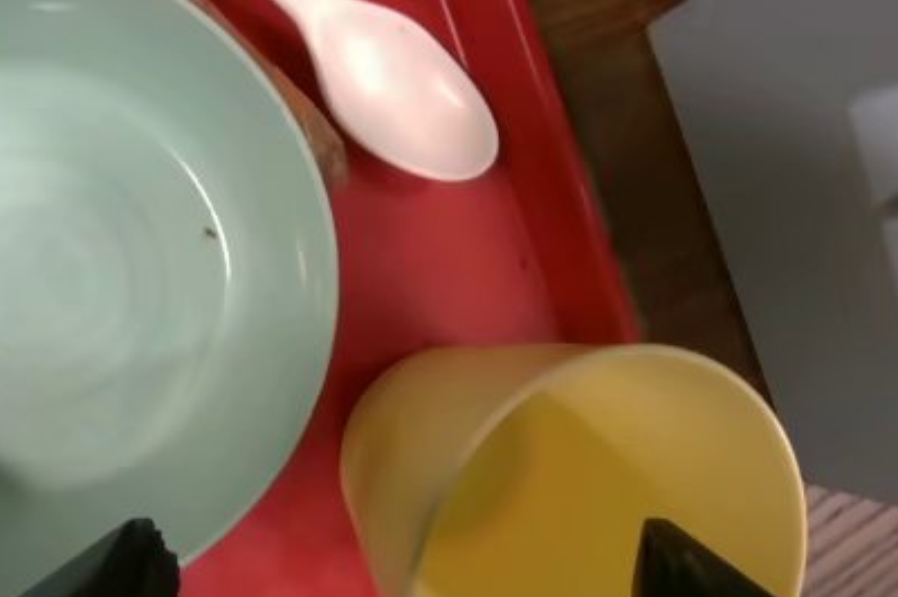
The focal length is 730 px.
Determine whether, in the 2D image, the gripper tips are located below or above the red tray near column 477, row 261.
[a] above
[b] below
[b] below
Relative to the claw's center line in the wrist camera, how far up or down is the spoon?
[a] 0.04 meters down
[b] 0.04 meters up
[b] 0.04 meters up
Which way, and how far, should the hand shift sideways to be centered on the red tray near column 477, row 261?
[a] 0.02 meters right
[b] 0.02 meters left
[a] 0.02 meters right
